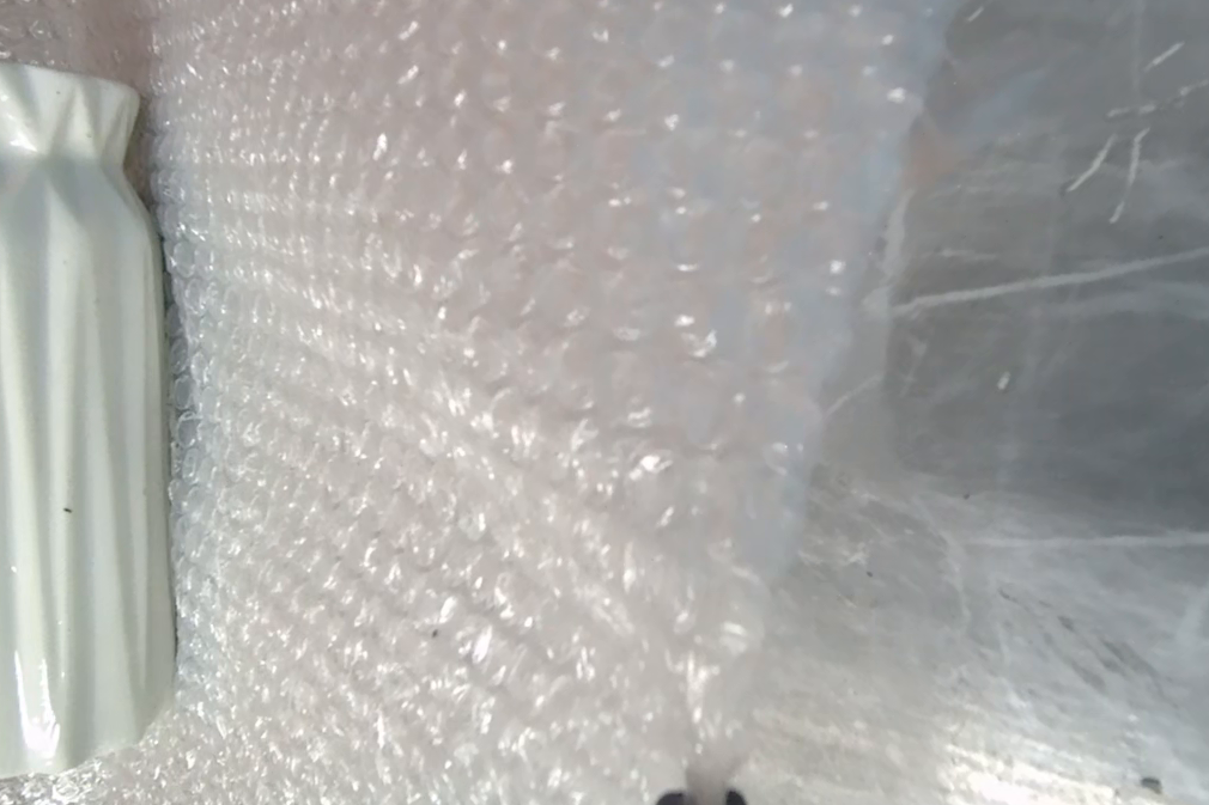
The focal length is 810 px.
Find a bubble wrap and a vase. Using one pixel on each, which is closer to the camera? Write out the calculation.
Bubble wrap: pixel (523, 43), depth ~ 15.6 cm
Vase: pixel (20, 242), depth ~ 20.9 cm
Comparison: 15.6 < 20.9
Closer to the camera: bubble wrap
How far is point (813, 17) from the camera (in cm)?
13.5
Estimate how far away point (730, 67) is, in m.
0.14
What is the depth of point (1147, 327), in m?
0.12
